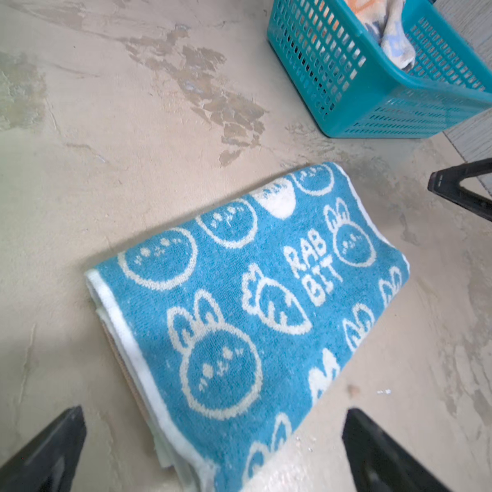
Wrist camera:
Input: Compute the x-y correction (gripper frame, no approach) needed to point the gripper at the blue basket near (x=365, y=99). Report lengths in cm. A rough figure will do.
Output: Right by 17 cm, then up by 8 cm.
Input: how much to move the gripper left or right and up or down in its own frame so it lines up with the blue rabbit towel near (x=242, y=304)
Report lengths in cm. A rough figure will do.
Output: Right by 2 cm, then down by 3 cm.
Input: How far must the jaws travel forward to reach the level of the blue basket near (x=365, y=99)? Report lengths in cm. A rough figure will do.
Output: 26 cm.
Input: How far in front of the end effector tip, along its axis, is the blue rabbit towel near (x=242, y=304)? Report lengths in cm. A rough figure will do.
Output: 8 cm.
